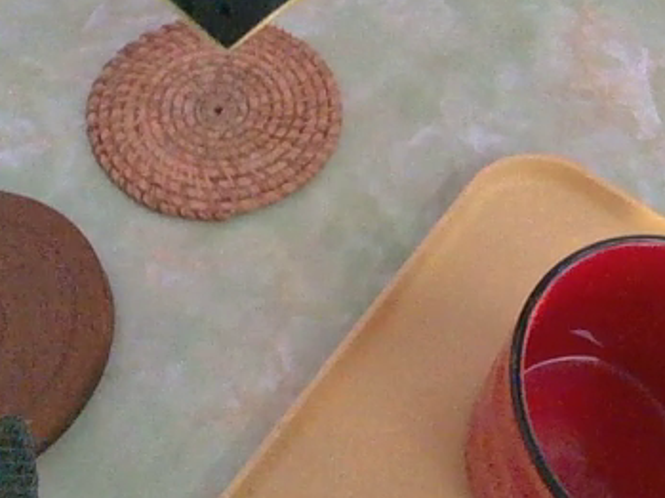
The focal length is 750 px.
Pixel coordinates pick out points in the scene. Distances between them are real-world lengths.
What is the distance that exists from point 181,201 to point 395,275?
89 millimetres

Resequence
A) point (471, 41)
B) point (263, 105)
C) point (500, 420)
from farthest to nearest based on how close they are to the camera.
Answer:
point (471, 41) > point (263, 105) > point (500, 420)

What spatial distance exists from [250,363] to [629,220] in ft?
0.528

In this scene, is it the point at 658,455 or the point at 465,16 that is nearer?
the point at 658,455

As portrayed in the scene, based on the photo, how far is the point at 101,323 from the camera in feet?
0.895

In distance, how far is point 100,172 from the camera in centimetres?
31.0

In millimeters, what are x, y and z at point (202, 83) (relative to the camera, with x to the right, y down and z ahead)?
(-57, -73, 328)

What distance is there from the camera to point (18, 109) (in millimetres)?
323

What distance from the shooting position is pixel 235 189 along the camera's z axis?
0.998 ft

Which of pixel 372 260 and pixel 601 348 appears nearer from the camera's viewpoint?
pixel 601 348

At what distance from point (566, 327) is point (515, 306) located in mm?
39

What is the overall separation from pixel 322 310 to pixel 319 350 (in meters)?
0.016

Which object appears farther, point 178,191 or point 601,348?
point 178,191

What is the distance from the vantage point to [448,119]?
33.0 centimetres

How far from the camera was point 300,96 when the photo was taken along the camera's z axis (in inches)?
12.89

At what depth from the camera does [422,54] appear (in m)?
0.347

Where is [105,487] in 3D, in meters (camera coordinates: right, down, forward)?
(-0.073, 0.076, 0.255)

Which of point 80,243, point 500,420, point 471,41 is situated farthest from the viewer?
point 471,41

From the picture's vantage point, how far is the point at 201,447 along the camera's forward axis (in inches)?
10.32

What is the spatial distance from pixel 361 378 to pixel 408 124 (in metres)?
0.118

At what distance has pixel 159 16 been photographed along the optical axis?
35.1cm

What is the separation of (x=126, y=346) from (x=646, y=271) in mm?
179

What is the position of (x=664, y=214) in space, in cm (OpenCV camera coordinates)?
(14.2, -1.4, 31.1)
